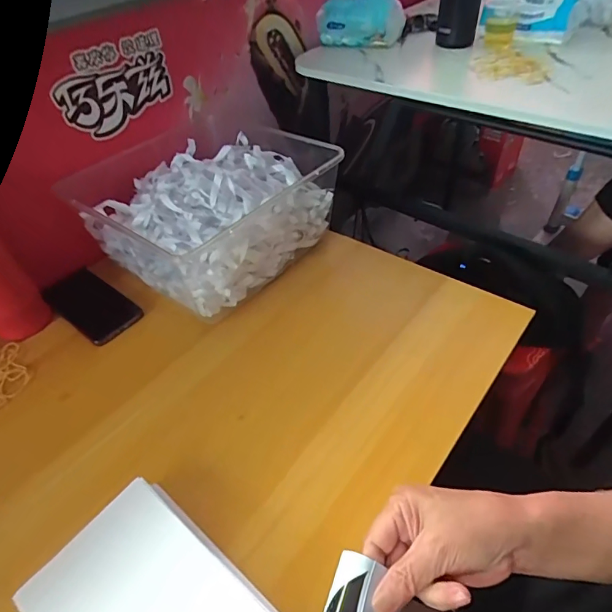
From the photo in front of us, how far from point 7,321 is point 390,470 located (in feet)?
1.653

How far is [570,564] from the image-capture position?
0.304 meters

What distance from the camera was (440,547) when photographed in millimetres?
282

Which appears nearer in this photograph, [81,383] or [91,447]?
[91,447]

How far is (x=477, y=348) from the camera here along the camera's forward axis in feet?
1.719

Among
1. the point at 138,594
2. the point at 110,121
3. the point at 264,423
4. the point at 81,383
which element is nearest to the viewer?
the point at 138,594

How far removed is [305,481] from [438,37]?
0.781 metres

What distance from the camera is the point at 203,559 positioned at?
1.114 feet

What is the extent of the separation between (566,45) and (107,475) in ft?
3.230

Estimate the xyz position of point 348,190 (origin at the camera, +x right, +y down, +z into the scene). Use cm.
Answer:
(9.8, -26.9, 99.5)

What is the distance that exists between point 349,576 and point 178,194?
48.4 centimetres

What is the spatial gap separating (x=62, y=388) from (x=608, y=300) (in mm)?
807

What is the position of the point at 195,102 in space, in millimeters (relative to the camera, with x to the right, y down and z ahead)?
(-182, -336, 707)

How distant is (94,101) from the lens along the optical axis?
588 mm

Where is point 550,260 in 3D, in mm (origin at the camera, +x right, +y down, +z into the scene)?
(422, -79, 737)

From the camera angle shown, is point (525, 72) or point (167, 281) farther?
point (525, 72)

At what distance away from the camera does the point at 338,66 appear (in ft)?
2.392

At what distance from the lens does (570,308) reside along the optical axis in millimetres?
706

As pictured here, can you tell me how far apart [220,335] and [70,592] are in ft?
0.943

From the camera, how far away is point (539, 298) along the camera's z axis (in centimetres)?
71.5

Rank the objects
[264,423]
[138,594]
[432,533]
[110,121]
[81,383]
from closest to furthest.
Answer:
1. [432,533]
2. [138,594]
3. [264,423]
4. [81,383]
5. [110,121]

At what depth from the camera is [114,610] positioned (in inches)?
13.04

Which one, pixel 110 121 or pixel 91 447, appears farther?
pixel 110 121
